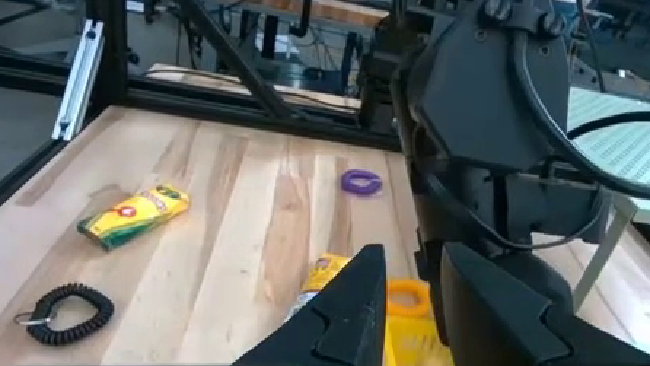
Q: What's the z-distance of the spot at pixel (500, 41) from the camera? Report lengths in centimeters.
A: 18.5
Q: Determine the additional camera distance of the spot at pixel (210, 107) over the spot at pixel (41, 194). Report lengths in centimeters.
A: 20.1
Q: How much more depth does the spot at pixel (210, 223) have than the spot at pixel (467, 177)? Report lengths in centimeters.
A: 22.4
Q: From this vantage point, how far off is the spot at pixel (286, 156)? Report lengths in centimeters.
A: 62.2
